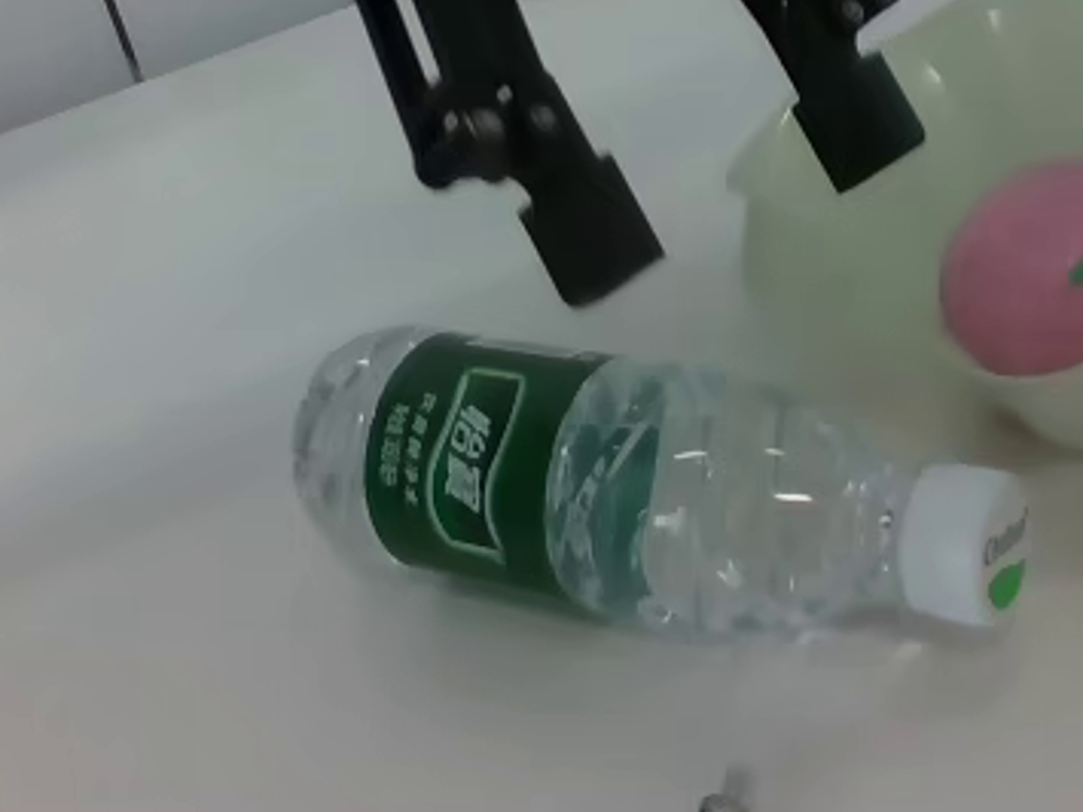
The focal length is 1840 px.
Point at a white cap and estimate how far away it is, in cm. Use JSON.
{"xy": [968, 538], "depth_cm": 37.6}
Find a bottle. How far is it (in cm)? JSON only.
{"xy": [675, 499], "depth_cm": 40.2}
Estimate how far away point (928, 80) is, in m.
0.554
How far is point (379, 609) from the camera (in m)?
0.467
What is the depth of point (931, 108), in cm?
55.3
